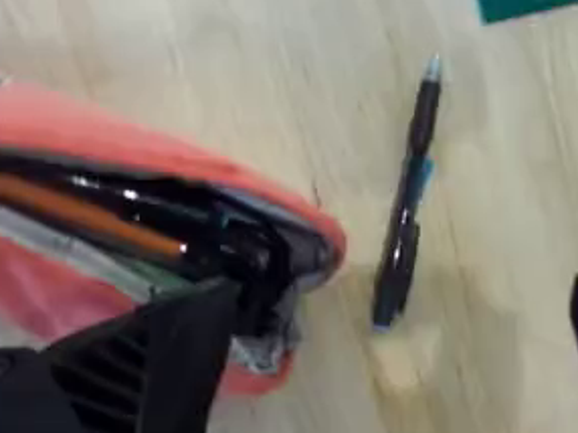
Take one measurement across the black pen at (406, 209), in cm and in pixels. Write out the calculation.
Physical span ≈ 14.2 cm
Endpoints: (385, 328), (433, 57)
Span in pixels = √((433 − 385)² + (328 − 57)²) = 275 px
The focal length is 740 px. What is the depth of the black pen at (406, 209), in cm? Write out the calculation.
Distance from the camera = focal length × physical span ÷ span in pixels = 740 × 14.2 ÷ 275 = 38.2 cm
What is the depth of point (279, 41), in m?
0.369
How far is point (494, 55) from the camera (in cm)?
39.7
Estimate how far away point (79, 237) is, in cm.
27.5
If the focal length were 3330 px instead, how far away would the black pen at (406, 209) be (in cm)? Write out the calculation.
Distance from the camera = focal length × physical span ÷ span in pixels = 3330 × 14.2 ÷ 275 = 171.9 cm
